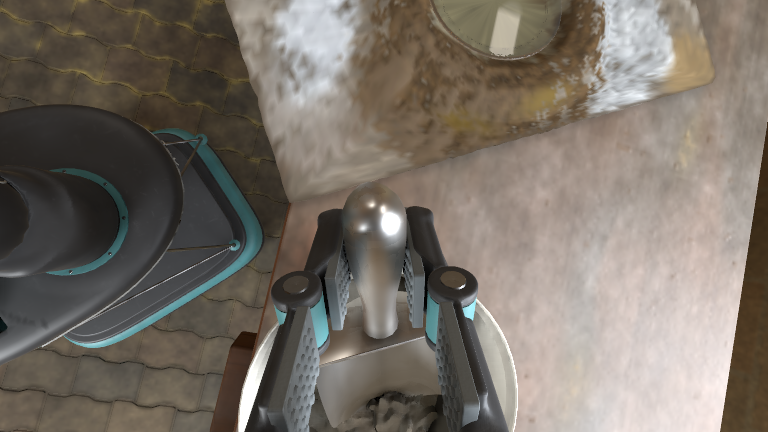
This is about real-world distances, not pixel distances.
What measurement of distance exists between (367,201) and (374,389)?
203 millimetres

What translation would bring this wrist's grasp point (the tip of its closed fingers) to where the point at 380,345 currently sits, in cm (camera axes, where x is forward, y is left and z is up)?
(2.4, -0.1, -4.7)

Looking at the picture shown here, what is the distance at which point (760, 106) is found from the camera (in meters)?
0.351

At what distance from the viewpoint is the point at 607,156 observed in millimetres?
317

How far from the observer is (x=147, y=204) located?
0.580 metres

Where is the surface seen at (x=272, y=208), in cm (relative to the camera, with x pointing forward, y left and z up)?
(102.9, 33.9, 2.3)

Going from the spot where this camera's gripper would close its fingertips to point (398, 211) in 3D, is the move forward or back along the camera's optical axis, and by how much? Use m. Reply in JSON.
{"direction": "back", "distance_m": 0.030}

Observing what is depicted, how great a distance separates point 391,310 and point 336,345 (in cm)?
3.4

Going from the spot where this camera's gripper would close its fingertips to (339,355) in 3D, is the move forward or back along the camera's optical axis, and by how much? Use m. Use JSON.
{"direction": "forward", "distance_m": 0.021}

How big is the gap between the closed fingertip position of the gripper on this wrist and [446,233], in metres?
0.161

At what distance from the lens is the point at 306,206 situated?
0.266m

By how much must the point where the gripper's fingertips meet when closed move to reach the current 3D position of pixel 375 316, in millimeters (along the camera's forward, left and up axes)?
(13, 1, -30)

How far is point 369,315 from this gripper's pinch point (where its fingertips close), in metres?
0.033

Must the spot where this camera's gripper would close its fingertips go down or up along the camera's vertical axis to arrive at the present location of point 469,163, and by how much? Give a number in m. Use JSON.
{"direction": "up", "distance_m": 0.060}

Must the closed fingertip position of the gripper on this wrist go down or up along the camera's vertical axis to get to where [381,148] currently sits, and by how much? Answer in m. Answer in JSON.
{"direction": "up", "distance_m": 0.069}

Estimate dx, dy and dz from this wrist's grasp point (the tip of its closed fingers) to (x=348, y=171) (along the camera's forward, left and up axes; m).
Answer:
(0.132, 0.025, 0.050)

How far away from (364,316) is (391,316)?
0.042 feet

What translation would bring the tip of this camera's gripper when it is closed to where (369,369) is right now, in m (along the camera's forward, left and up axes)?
(0.094, 0.007, -0.090)

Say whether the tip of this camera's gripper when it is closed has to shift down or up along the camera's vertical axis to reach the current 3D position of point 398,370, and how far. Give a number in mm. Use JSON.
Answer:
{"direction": "down", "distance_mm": 95}

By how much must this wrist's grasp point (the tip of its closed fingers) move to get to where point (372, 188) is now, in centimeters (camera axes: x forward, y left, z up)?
(-2.8, 0.1, 2.3)
